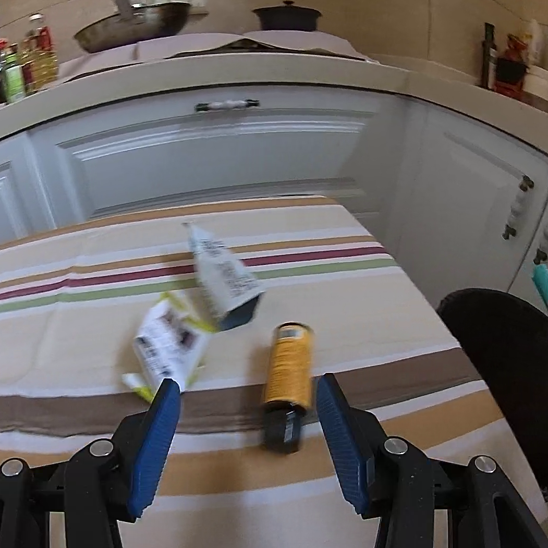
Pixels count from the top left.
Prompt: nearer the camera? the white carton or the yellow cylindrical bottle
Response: the yellow cylindrical bottle

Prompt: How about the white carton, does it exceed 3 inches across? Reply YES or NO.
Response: NO

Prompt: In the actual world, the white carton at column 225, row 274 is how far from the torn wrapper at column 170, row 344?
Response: around 2.7 inches

